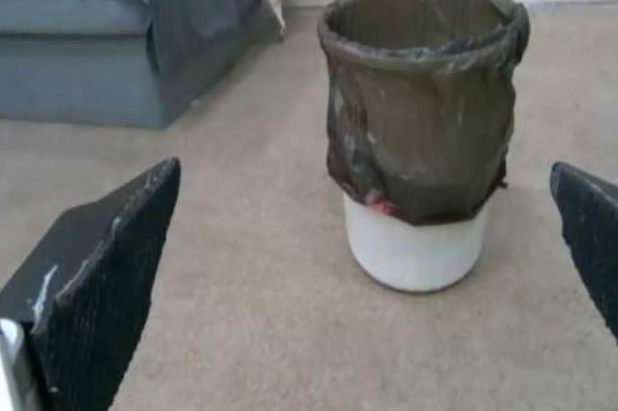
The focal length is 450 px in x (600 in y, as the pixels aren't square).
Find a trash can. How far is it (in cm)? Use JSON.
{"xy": [423, 52], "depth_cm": 42.9}
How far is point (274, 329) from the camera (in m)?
0.530
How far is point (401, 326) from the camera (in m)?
0.513
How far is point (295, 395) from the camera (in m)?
0.460
